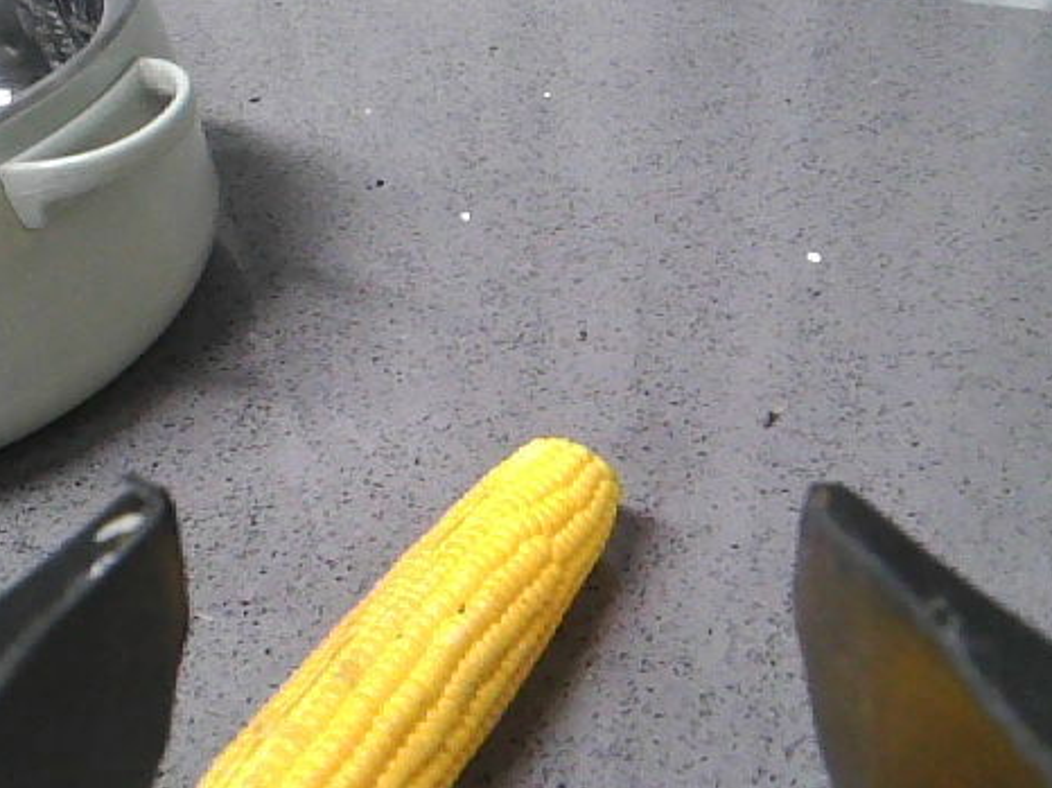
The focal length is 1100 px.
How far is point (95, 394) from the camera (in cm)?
43.0
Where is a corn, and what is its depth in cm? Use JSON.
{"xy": [371, 732], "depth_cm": 26.8}
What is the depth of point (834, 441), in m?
0.382
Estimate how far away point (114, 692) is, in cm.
9.6
